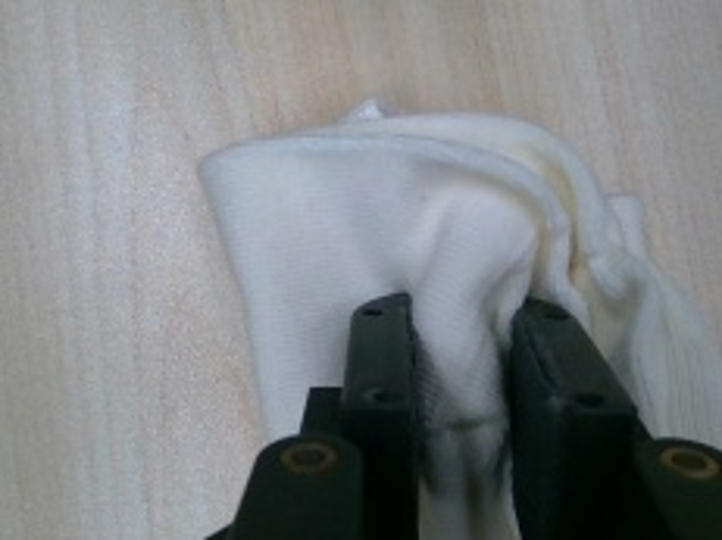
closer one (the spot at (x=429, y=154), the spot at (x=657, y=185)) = The spot at (x=429, y=154)
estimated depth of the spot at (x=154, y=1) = 125 millimetres
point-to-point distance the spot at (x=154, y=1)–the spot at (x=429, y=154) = 67 millimetres
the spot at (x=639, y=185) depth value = 117 millimetres
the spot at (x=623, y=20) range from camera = 120 millimetres
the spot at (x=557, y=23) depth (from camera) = 121 millimetres
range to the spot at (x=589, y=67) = 119 millimetres
